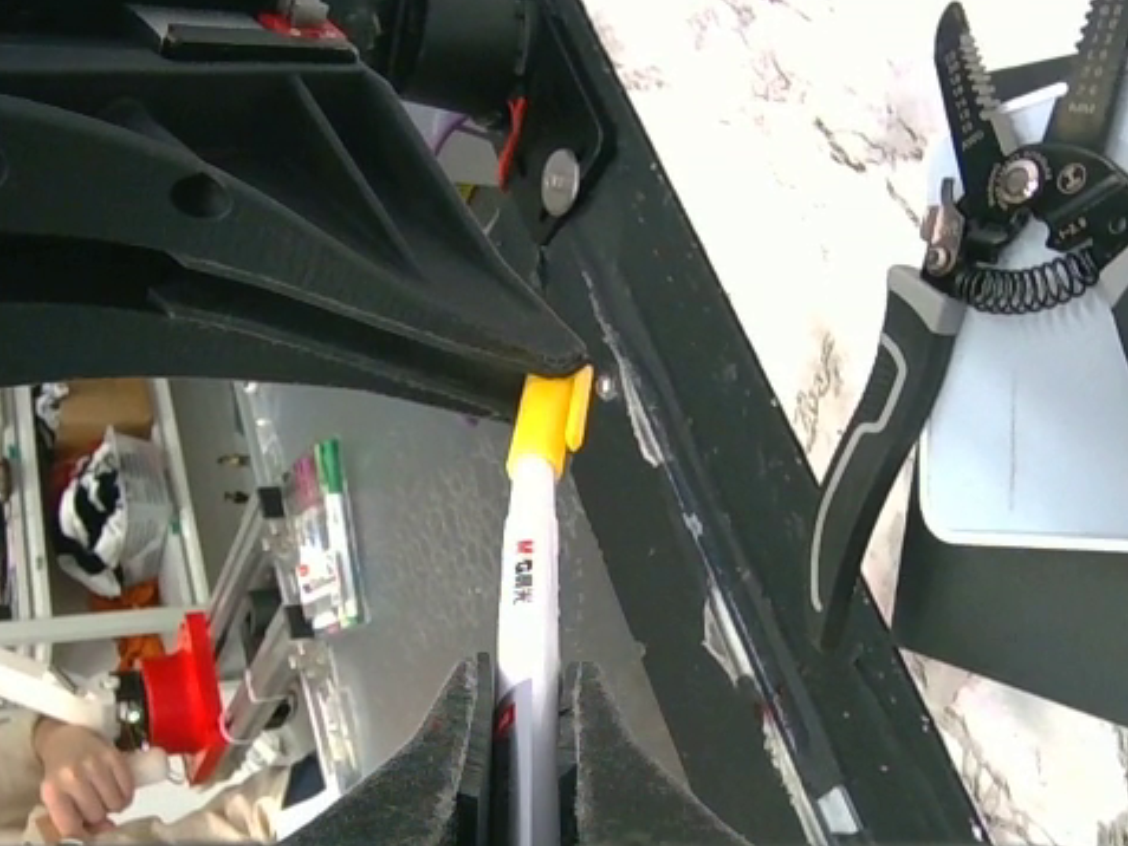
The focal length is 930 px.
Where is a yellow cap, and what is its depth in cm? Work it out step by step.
Position in the image: (556, 405)
Opposite edges: (518, 414), (586, 425)
Apparent size = √((586 - 518)² + (425 - 414)²) = 69 px
Actual size ≈ 1.4 cm
Distance = focal length × actual size / apparent size = 930 × 1.4 / 69 = 18.9 cm
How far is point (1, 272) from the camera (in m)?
0.16
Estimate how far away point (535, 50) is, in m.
0.44
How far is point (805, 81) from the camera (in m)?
0.32
